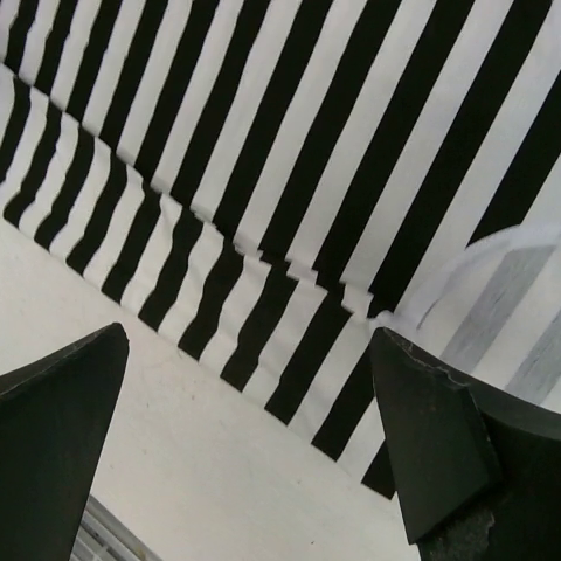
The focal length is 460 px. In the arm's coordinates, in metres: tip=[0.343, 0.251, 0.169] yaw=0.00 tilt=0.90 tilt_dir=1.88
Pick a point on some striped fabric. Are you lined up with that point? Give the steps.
Striped fabric: at (262, 172)
Where the gripper would land, going straight down: (343, 304)
Offset right in the picture ≈ -0.055 m
Offset up in the picture ≈ 0.086 m
Picture right, in the arm's axes = (cos(yaw), sin(yaw)) = (cos(0.00), sin(0.00)) = (1.000, 0.000)
Picture up, in the arm's axes = (-sin(yaw), cos(yaw)) = (0.000, 1.000)
Move = offset right * picture right + offset up * picture up = -0.055 * (1.000, 0.000) + 0.086 * (0.000, 1.000) = (-0.055, 0.086) m
Target = tip + move = (0.343, 0.251) + (-0.055, 0.086) = (0.288, 0.337) m
Distance to move = sqrt((-0.055)^2 + 0.086^2) = 0.102 m
Lined up (within 0.02 m)? 0.102 >= 0.02, so no
